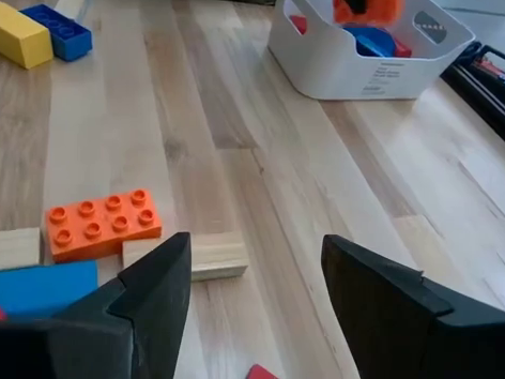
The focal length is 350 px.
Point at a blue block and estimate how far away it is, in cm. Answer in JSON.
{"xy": [14, 290], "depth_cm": 17.7}
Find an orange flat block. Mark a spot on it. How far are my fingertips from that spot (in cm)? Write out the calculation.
Where the fingertips would meet: at (260, 247), depth ~ 10.9 cm
Orange flat block: at (103, 221), depth ~ 20.7 cm
Ahead = object depth - fingertip depth = 20.7 - 10.9 = 9.8 cm
Right of the fingertips ~ -8.4 cm
Down from the fingertips ~ 0.1 cm
Straight-line distance = sqrt(ahead**2 + right**2 + down**2) = sqrt(9.8**2 + (-8.4)**2 + 0.1**2) = 12.9 cm
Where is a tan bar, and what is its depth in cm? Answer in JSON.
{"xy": [204, 254], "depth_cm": 21.4}
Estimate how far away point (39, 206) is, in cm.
22.7
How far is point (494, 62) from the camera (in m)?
1.843
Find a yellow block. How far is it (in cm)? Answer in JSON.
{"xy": [11, 33], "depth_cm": 28.9}
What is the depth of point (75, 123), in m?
0.281
